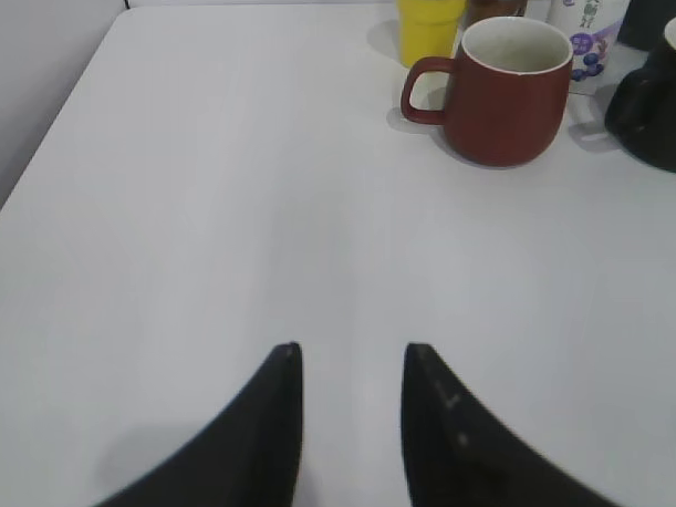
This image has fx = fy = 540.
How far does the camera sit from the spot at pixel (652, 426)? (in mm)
288
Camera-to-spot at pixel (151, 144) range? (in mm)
451
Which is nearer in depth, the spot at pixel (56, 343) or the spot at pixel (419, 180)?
spot at pixel (56, 343)
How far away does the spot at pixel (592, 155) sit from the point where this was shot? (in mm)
425
